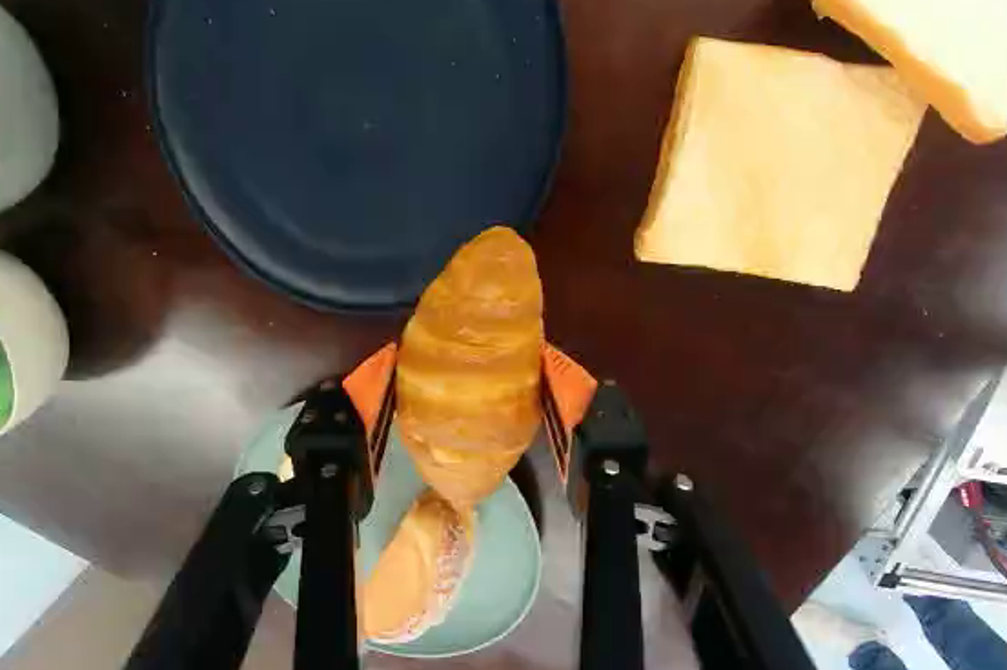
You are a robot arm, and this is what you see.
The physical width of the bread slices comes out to 11.0 cm.
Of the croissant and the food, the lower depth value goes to the croissant.
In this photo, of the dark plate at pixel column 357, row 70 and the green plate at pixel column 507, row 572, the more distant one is the green plate.
